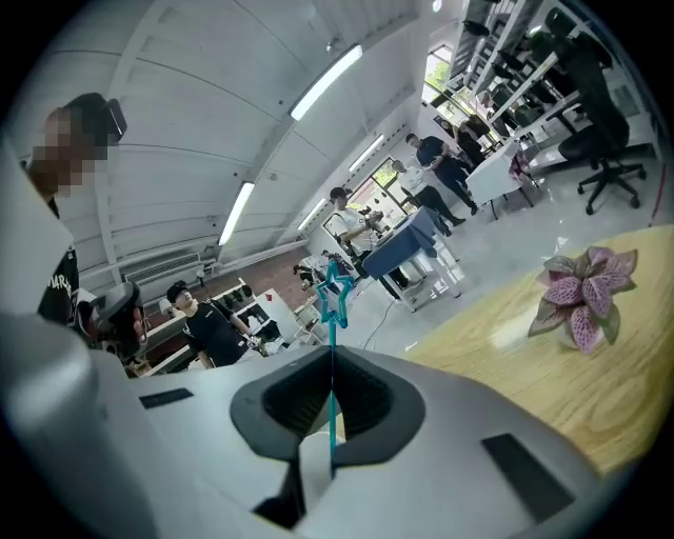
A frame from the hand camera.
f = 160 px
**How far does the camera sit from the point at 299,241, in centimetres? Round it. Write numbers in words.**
four hundred ninety-nine centimetres

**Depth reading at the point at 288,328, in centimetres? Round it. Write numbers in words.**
two hundred forty-seven centimetres

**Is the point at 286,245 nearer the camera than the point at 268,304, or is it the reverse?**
the point at 268,304

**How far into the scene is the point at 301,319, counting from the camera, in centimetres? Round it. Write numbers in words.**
three hundred thirty-one centimetres

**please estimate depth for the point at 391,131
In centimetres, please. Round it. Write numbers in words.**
three hundred sixty-three centimetres

